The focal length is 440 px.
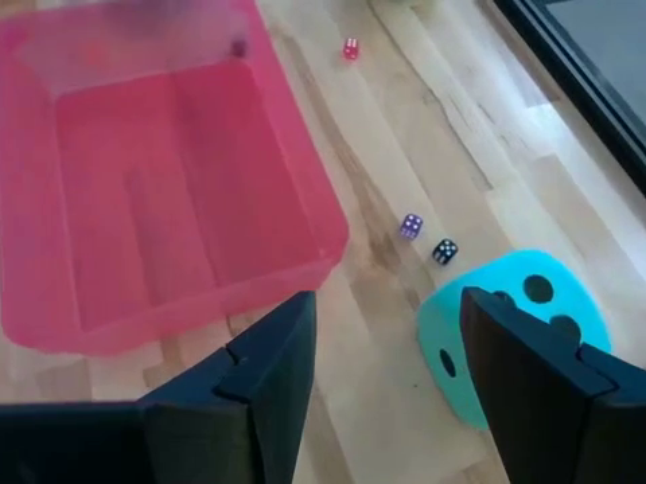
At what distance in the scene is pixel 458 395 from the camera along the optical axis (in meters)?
0.257

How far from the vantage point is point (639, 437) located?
47mm

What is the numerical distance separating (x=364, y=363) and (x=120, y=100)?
29.5cm

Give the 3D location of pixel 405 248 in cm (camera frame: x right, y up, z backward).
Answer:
(6.3, -0.5, -32.7)

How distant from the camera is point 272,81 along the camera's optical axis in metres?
0.379

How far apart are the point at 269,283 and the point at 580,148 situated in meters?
0.307

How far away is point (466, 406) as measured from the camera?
25.2 centimetres

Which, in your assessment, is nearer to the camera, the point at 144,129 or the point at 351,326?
the point at 351,326

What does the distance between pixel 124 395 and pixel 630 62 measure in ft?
7.308

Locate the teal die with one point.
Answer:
(460, 319)

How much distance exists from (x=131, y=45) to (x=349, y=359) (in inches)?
11.92

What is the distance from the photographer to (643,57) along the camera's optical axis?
1768 mm

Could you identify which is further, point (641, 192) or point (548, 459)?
point (641, 192)

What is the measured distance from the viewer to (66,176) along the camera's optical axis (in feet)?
1.132

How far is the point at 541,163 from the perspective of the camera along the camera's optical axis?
1.204 ft

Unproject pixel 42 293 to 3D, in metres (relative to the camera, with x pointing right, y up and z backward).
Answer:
(-0.165, -0.031, -0.271)

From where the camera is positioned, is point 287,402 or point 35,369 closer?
point 287,402

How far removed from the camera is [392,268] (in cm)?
32.0
